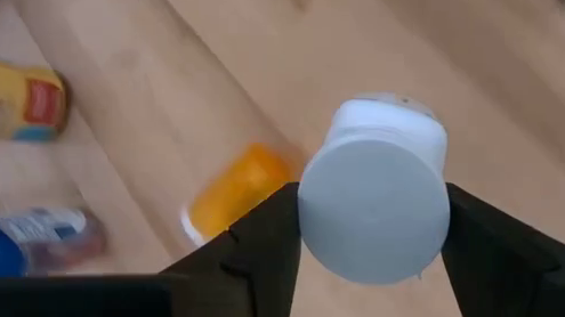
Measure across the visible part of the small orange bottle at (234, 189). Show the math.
Physical size ~ 7.5 cm
Opposite edges: (184, 228), (278, 156)
Apparent size = sqrt((278 - 184)**2 + (228 - 156)**2) = 118 px
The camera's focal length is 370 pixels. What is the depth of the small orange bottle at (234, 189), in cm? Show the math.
Depth = focal length * physical size / apparent size = 370 * 7.5 / 118 = 23.5 cm
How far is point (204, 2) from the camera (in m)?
0.306
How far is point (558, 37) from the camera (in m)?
0.211
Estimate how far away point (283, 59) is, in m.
0.275
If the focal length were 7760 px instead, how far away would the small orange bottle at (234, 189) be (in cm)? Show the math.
Depth = focal length * physical size / apparent size = 7760 * 7.5 / 118 = 493.2 cm
